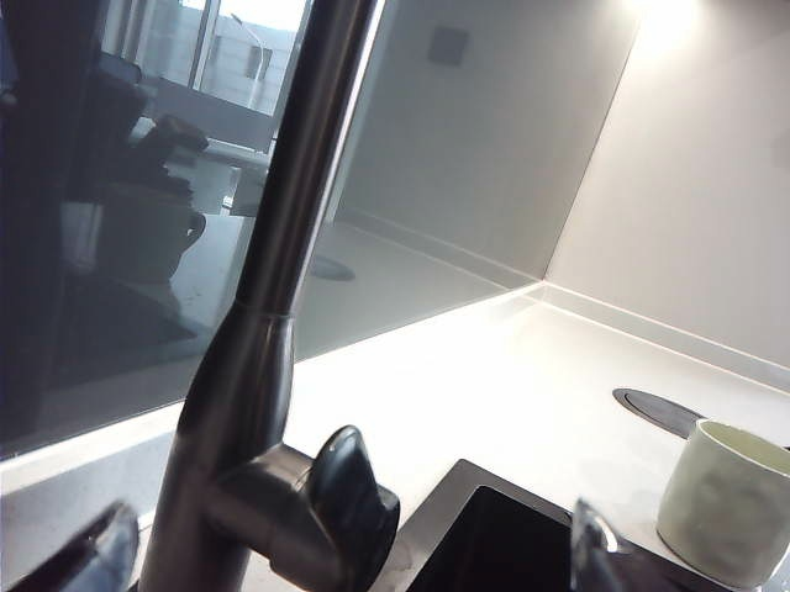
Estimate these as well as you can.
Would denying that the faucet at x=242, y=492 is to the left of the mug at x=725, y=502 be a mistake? yes
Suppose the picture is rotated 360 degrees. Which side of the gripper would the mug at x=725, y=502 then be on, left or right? right
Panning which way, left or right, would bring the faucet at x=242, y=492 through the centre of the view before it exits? left
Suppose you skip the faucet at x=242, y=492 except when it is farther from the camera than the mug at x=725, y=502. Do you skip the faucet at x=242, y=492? yes
